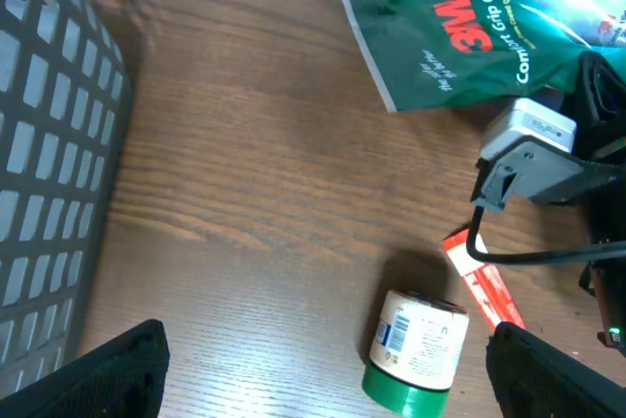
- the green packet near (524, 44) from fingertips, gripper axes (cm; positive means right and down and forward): (14.0, -6.1, 21.6)
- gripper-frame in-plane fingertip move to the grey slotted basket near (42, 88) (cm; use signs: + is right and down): (-15.3, -4.2)
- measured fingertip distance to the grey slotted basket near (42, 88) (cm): 21.1
